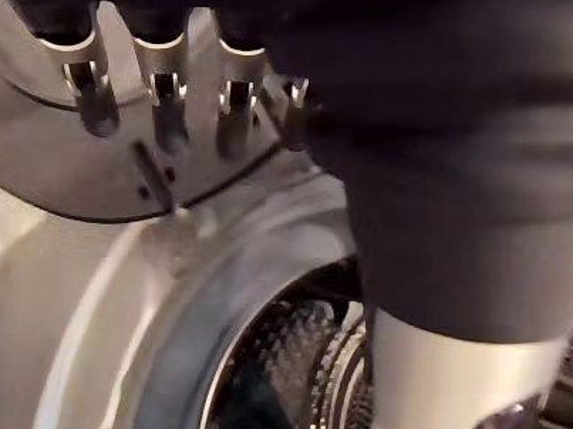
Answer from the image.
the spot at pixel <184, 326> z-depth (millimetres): 281
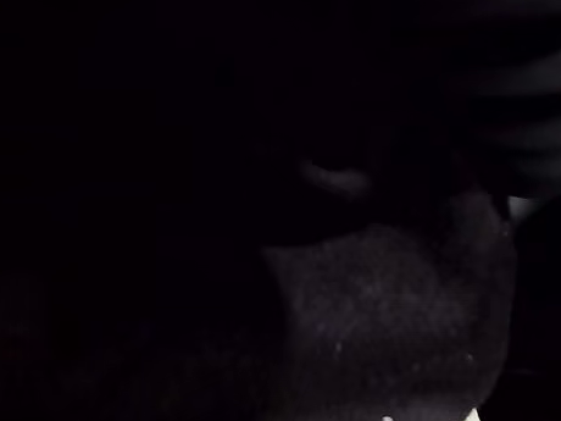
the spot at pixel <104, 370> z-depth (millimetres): 67
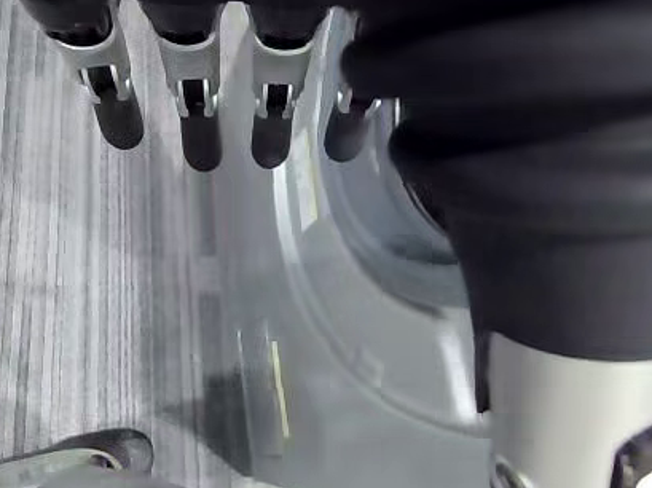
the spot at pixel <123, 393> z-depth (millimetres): 540
